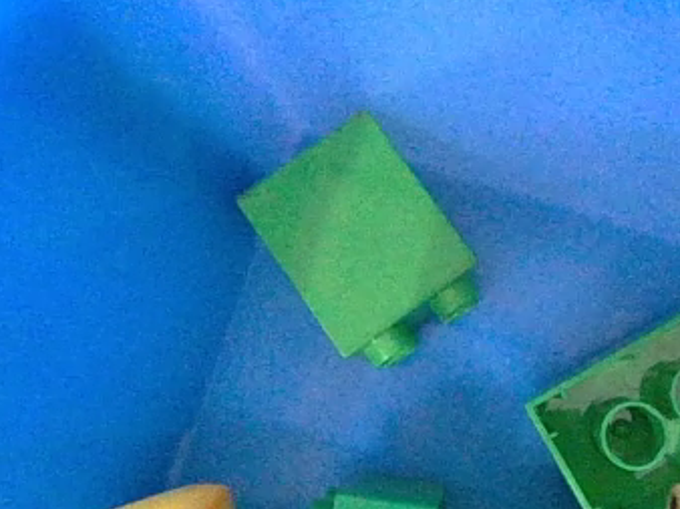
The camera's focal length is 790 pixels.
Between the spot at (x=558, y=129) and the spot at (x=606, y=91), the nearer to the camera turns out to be the spot at (x=606, y=91).
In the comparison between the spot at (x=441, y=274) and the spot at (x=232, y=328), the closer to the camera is the spot at (x=441, y=274).
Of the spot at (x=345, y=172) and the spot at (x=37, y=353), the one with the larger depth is the spot at (x=345, y=172).
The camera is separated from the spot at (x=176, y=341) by 0.16 m.
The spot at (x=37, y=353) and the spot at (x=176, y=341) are 0.05 m apart.
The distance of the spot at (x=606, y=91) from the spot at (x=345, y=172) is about 0.06 m.
